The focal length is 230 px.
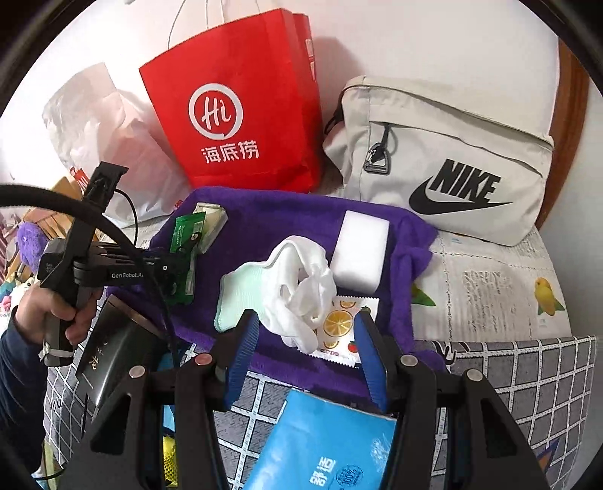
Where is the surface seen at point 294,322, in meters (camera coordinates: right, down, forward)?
(-0.009, 0.048, 0.164)

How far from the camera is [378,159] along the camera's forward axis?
9.72 inches

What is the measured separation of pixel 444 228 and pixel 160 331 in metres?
0.357

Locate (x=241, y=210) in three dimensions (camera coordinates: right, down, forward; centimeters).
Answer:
(-9.4, -6.6, 32.3)

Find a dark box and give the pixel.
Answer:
(109, 357)

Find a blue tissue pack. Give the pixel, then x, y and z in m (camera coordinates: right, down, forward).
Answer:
(323,444), at (0.011, 0.116, 0.108)

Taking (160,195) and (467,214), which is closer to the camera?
(467,214)

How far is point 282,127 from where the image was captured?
25.1 cm

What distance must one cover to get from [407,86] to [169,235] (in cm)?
36.7

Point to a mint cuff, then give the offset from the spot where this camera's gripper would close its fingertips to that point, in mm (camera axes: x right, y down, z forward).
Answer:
(242,293), offset (-64, 0, 92)

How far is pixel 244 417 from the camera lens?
0.557 feet

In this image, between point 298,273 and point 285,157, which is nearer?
point 298,273

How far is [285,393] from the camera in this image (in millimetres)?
182

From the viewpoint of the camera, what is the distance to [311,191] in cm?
33.8

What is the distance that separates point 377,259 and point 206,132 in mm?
276

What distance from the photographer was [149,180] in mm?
314

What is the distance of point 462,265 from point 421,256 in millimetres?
82

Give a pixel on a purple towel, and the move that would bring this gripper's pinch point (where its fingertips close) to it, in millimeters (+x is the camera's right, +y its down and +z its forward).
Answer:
(286,218), offset (-28, -87, 177)

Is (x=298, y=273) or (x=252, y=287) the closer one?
(x=298, y=273)

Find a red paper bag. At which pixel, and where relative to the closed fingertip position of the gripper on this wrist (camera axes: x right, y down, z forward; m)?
[241, 112], offset (-0.082, -0.214, 0.110)

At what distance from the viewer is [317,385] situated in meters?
0.153

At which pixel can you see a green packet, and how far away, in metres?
[181,234], 0.279 metres

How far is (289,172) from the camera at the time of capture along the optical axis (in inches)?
11.96
